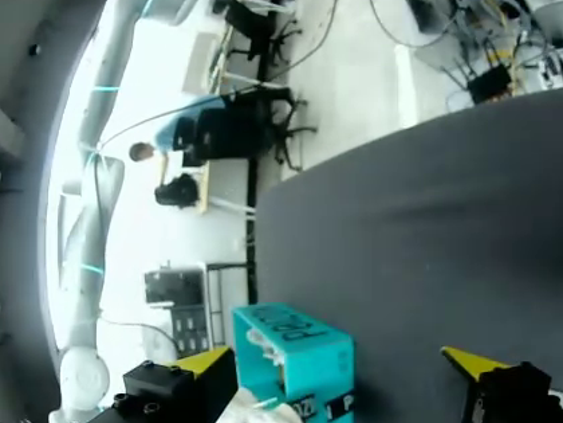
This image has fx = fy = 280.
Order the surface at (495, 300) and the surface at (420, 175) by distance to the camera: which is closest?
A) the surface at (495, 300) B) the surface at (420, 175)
A) the surface at (495, 300)
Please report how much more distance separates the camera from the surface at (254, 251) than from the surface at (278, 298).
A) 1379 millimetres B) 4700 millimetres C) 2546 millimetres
C) 2546 millimetres
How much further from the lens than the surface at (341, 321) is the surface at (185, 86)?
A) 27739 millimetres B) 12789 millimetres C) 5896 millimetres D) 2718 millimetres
D) 2718 millimetres
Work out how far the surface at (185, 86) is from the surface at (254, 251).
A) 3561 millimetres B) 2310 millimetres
B) 2310 millimetres
